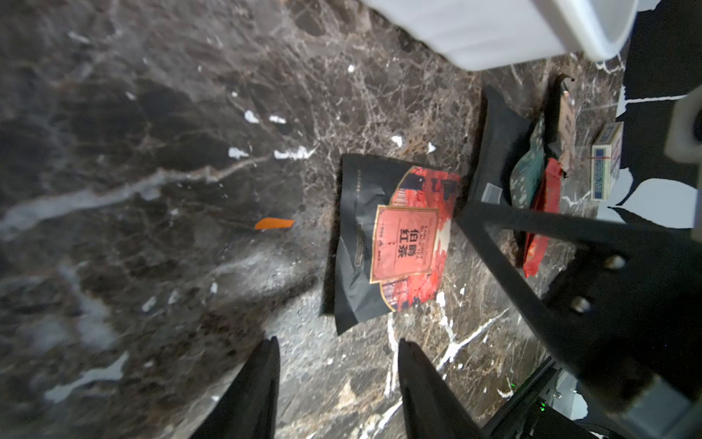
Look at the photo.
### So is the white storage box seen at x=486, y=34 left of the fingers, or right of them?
I'd say right.

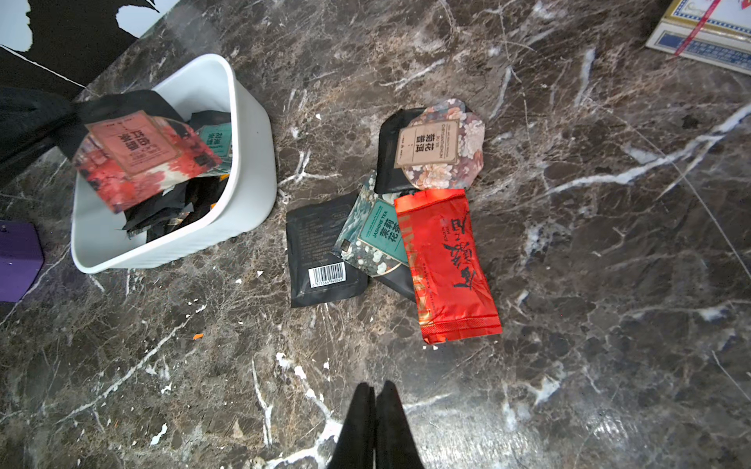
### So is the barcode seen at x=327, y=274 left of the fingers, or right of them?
I'd say left.

